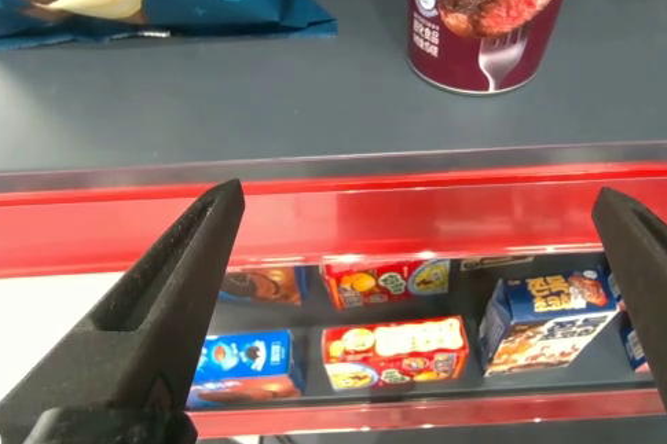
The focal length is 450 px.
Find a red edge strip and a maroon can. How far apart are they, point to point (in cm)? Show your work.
Red edge strip: pixel (539, 407), depth ≈ 50.2 cm
Maroon can: pixel (484, 13), depth ≈ 18.0 cm
Gap in the image plane ≈ 32.2 cm
Depth gap = 50.2 − 18.0 = 32.2 cm
Total distance = √(gap in the image plane² + depth gap²) = √(32.2² + 32.2²) = 45.5 cm
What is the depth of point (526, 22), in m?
0.185
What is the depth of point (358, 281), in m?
0.514
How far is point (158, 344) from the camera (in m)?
0.078
